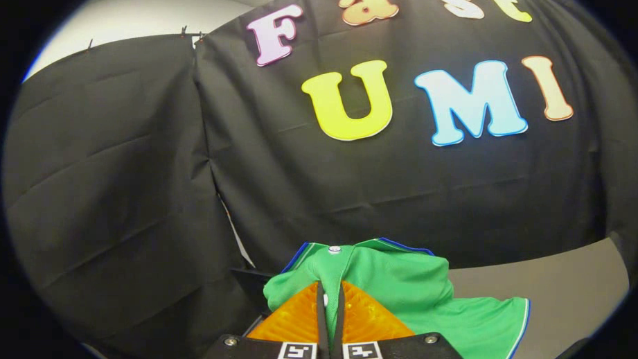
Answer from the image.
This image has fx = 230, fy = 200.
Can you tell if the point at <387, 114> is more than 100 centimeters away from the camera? No.
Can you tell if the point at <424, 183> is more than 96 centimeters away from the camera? No.
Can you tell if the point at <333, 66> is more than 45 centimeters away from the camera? Yes.
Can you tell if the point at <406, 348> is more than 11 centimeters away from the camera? No.
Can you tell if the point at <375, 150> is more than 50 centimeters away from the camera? Yes.
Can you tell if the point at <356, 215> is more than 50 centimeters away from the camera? Yes.
